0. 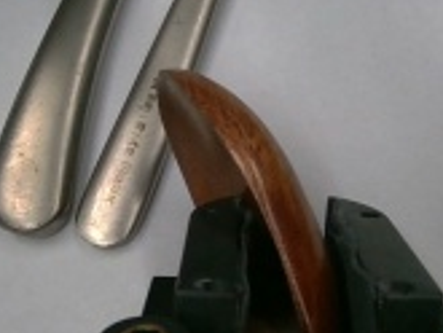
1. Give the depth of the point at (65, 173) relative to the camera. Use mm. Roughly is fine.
That's 121 millimetres.
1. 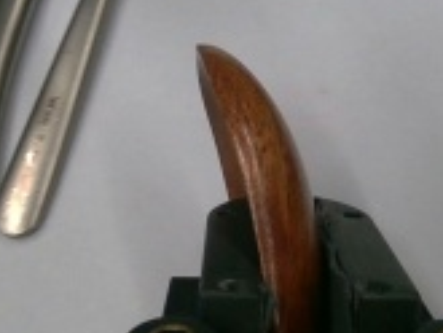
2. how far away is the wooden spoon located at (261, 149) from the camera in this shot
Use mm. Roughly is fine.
The depth is 85 millimetres.
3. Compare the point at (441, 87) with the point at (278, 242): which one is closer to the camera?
Should be the point at (278, 242).
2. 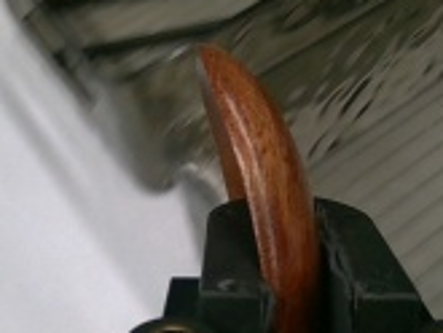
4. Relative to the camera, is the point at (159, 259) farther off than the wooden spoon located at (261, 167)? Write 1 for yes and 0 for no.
1
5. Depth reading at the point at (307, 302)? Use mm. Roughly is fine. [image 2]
The camera is 80 millimetres from the point at (307, 302).
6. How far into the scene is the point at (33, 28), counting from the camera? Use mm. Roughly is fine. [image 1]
About 171 millimetres.
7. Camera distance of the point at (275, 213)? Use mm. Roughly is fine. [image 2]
81 millimetres or so.
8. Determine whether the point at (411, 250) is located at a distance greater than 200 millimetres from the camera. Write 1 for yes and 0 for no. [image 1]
0
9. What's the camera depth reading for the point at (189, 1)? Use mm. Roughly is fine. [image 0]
It's 138 millimetres away.
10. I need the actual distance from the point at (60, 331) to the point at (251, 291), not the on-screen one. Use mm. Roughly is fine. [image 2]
approx 181 millimetres
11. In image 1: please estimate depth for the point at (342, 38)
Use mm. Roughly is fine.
The depth is 161 millimetres.
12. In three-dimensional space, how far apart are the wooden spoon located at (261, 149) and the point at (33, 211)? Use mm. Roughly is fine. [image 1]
Estimated: 81 millimetres.
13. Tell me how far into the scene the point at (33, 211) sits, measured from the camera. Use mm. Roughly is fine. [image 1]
The point at (33, 211) sits about 145 millimetres away.
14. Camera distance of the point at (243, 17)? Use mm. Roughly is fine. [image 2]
219 millimetres, roughly.
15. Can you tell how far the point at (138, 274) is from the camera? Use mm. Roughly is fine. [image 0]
Maybe 115 millimetres.
